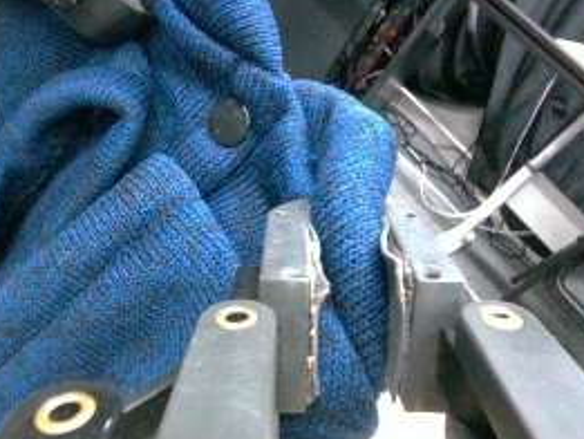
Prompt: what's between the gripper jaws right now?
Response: a fold of blue knitted fabric

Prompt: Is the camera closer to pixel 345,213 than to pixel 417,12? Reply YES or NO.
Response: YES.

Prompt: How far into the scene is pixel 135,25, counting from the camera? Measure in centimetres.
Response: 13.3 cm.

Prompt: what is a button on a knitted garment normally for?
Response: fastening it closed

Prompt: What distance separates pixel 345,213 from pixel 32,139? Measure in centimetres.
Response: 8.2 cm.

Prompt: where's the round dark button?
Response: on the blue knit fabric

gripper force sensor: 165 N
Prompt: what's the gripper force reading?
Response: The gripper force sensor reads 165 N.

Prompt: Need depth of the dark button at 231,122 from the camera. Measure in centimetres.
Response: 12.8 cm.

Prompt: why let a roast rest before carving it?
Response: Resting lets the juices settle so less runs out when you cut it.

